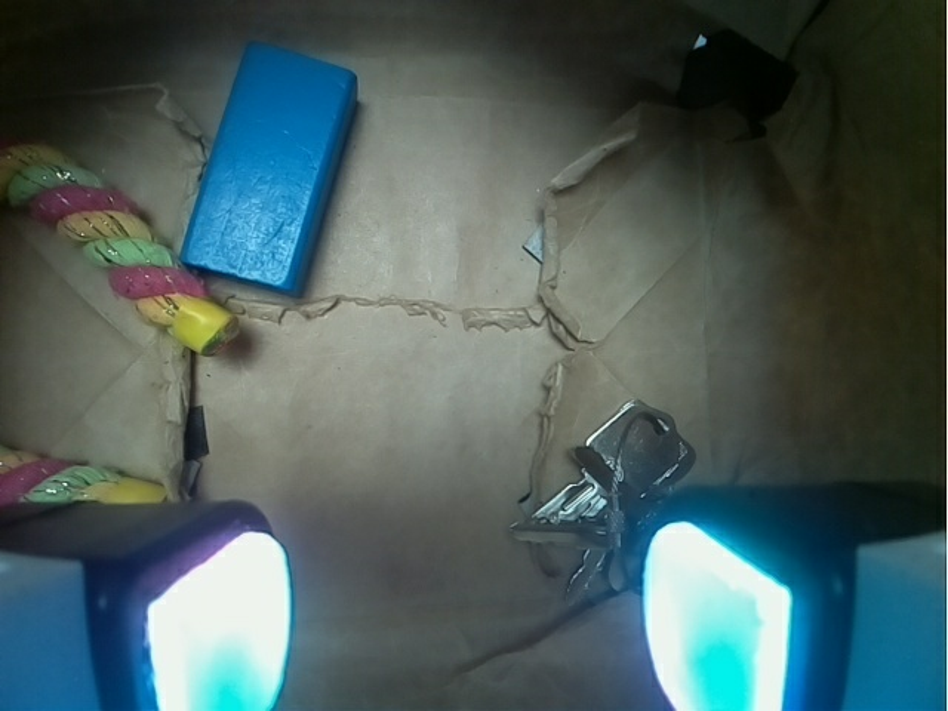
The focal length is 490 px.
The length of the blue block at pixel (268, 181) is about 6cm.
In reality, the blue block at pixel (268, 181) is 3cm wide.
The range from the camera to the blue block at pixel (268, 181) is 12cm.
